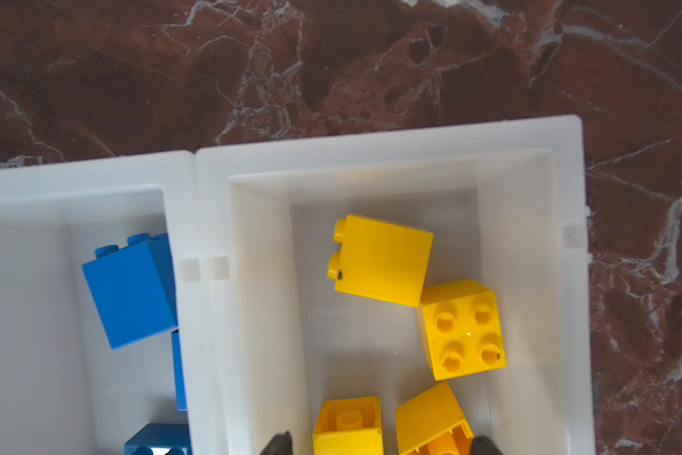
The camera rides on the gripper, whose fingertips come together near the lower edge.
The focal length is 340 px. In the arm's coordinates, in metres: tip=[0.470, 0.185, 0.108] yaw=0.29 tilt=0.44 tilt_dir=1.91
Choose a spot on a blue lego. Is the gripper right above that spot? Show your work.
Blue lego: at (130, 279)
Where the gripper would land: (377, 349)
Offset right in the image ≈ -0.109 m
Offset up in the image ≈ 0.040 m
Image right, in the arm's axes = (cos(yaw), sin(yaw)) = (cos(0.29), sin(0.29)) = (0.958, 0.286)
Image up, in the arm's axes = (-sin(yaw), cos(yaw)) = (-0.286, 0.958)
Move = offset right * image right + offset up * image up = -0.109 * (0.958, 0.286) + 0.040 * (-0.286, 0.958) = (-0.116, 0.007) m
New position = tip + move = (0.470, 0.185) + (-0.116, 0.007) = (0.354, 0.192) m
Distance to move = sqrt((-0.116)^2 + 0.007^2) = 0.116 m
Lined up (within 0.02 m)? 0.116 >= 0.02, so no
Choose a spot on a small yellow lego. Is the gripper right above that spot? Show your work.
Small yellow lego: at (380, 264)
Where the gripper would land: (377, 349)
Offset right in the image ≈ 0.002 m
Offset up in the image ≈ 0.045 m
Image right, in the arm's axes = (cos(yaw), sin(yaw)) = (cos(0.29), sin(0.29)) = (0.958, 0.286)
Image up, in the arm's axes = (-sin(yaw), cos(yaw)) = (-0.286, 0.958)
Move = offset right * image right + offset up * image up = 0.002 * (0.958, 0.286) + 0.045 * (-0.286, 0.958) = (-0.011, 0.044) m
New position = tip + move = (0.470, 0.185) + (-0.011, 0.044) = (0.459, 0.229) m
Distance to move = sqrt((-0.011)^2 + 0.044^2) = 0.045 m
Lined up (within 0.02 m)? 0.045 >= 0.02, so no
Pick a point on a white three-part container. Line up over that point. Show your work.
White three-part container: at (25, 404)
Where the gripper would land: (377, 349)
Offset right in the image ≈ -0.160 m
Offset up in the image ≈ -0.013 m
Image right, in the arm's axes = (cos(yaw), sin(yaw)) = (cos(0.29), sin(0.29)) = (0.958, 0.286)
Image up, in the arm's axes = (-sin(yaw), cos(yaw)) = (-0.286, 0.958)
Move = offset right * image right + offset up * image up = -0.160 * (0.958, 0.286) + (-0.013) * (-0.286, 0.958) = (-0.150, -0.058) m
New position = tip + move = (0.470, 0.185) + (-0.150, -0.058) = (0.320, 0.127) m
Distance to move = sqrt((-0.150)^2 + (-0.058)^2) = 0.161 m
Lined up already (within 0.02 m)? 0.161 >= 0.02, so no
